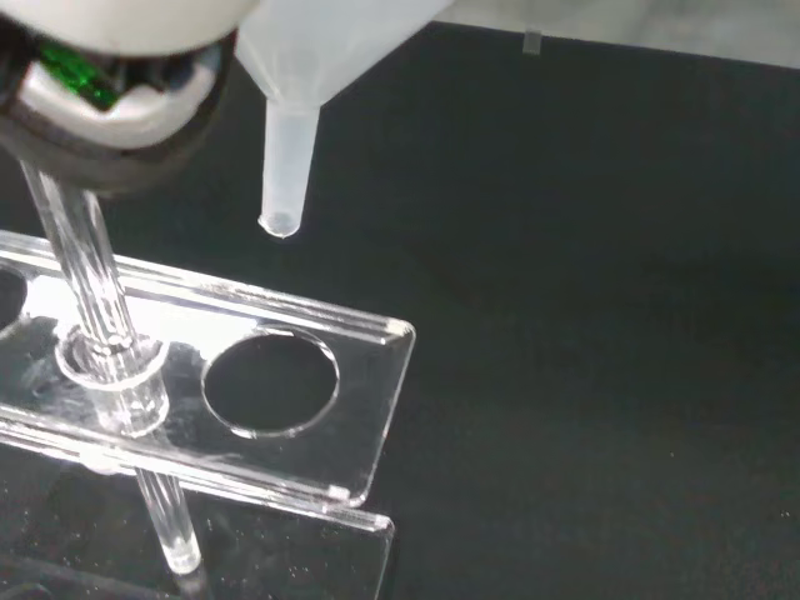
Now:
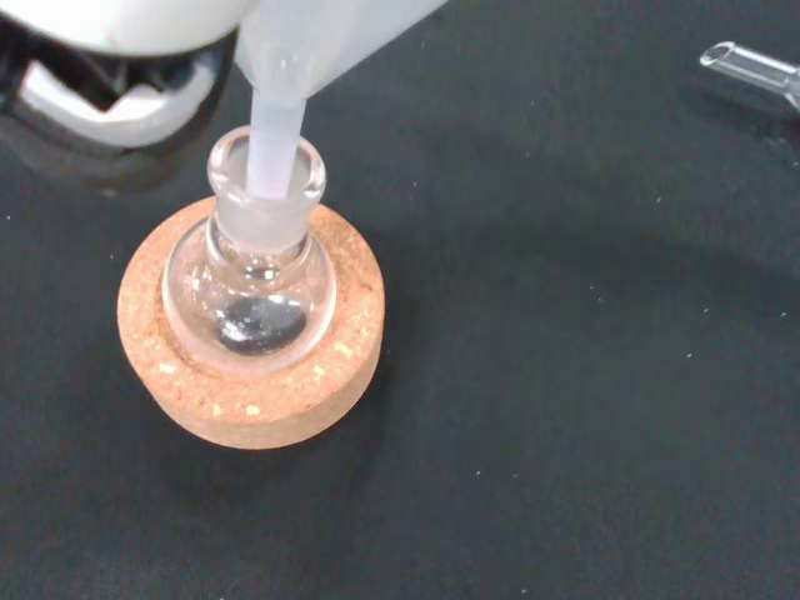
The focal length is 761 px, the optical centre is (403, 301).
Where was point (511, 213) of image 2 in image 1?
out of view
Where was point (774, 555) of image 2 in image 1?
out of view
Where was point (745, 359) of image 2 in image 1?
out of view
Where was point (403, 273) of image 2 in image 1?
out of view
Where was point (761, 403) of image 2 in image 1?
out of view
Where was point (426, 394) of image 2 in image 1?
out of view
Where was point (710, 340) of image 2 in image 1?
out of view
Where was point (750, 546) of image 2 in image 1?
out of view
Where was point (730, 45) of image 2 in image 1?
out of view
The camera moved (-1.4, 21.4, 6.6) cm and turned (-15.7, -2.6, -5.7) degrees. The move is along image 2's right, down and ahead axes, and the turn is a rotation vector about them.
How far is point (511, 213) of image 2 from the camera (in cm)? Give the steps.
Match in image 1: out of view, so can't triangulate
Estimated depth ~ 28.4 cm
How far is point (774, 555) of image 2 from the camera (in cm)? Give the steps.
Match in image 1: out of view, so can't triangulate
Estimated depth ~ 23.5 cm
